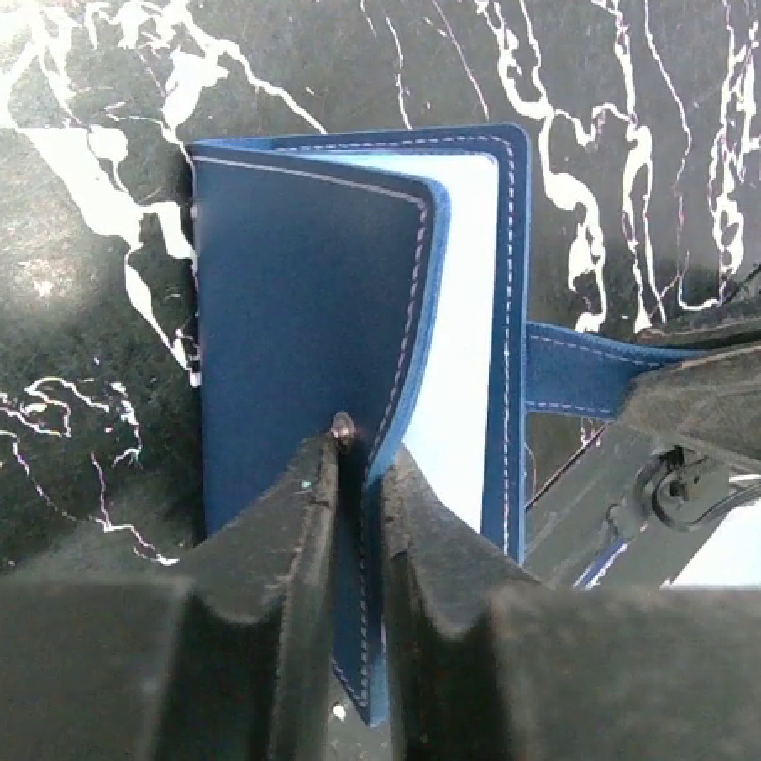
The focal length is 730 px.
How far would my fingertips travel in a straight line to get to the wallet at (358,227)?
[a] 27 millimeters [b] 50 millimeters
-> [b] 50 millimeters
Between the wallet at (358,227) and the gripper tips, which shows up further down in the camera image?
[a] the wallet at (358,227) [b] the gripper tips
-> [b] the gripper tips
